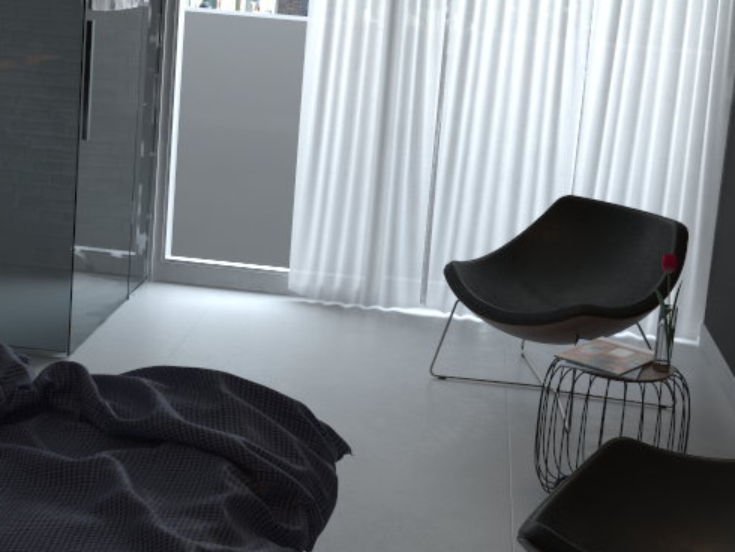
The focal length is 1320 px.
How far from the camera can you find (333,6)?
5684 millimetres

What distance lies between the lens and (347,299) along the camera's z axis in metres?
6.00

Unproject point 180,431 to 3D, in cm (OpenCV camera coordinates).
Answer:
(-38, 32, 273)

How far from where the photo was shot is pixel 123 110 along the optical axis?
5385mm

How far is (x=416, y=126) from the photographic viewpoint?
5.77 metres

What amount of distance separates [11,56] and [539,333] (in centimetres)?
215

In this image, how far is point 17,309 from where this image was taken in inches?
196

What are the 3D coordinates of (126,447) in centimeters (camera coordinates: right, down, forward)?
(-51, 36, 281)

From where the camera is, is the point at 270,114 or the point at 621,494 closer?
the point at 621,494

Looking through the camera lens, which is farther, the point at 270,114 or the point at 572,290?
the point at 270,114

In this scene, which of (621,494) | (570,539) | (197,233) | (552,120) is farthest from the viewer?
(197,233)

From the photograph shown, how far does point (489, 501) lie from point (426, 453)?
0.38 meters

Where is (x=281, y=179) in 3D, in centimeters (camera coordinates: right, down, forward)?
(-40, -44, 605)

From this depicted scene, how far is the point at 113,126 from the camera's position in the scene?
5252 millimetres

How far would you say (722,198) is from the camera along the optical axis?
5.72m

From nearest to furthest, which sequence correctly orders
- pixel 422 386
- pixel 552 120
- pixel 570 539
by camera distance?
pixel 570 539 → pixel 422 386 → pixel 552 120

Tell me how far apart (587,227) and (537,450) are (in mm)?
1347

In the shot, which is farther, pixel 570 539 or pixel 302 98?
pixel 302 98

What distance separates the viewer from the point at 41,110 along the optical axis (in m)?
4.78

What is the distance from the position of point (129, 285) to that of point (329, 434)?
2.80 meters

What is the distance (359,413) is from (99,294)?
129 cm

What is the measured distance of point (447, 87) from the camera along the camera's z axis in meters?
5.77

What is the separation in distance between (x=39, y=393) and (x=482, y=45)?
3273 mm
